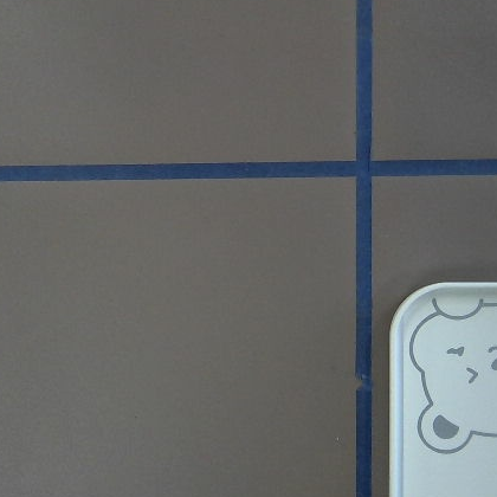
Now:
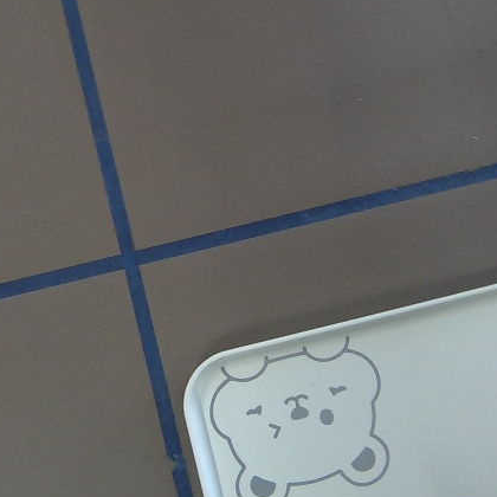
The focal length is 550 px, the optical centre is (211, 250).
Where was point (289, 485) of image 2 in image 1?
[472, 433]
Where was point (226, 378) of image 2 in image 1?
[435, 311]
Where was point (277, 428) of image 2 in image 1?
[474, 374]
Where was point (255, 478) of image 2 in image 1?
[439, 417]
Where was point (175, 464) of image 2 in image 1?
[361, 384]
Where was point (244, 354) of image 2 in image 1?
[461, 291]
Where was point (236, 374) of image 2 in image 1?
[446, 309]
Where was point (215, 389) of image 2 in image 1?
[421, 320]
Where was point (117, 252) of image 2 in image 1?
[353, 158]
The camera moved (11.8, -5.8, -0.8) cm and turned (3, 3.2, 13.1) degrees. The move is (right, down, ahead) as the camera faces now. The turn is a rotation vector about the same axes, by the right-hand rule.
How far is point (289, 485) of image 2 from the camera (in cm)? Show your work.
In image 1: (472, 433)
Lens distortion: small
With the camera's turn undone = (472, 433) rotated by (-3, -3.2, -13.1) degrees = (476, 400)
Parallax in x = 476 - 289 = 187 px
Pixels from centre = 476 - 211 = 265 px
Depth = (focal length * move right - pixels from centre * move ahead) / parallax = (550 * 11.8 - 265 * (-0.8)) / 187 = (6490 - (-212)) / 187 = 6702 / 187 = 35.8 cm
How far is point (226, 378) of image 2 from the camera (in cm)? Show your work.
In image 1: (435, 311)
Lens distortion: small
With the camera's turn undone = (435, 311) rotated by (-3, -3.2, -13.1) degrees = (412, 290)
Parallax in x = 412 - 226 = 186 px
Pixels from centre = 412 - 211 = 201 px
Depth = (focal length * move right - pixels from centre * move ahead) / parallax = (550 * 11.8 - 201 * (-0.8)) / 186 = (6490 - (-160.8)) / 186 = 6650.8 / 186 = 35.8 cm
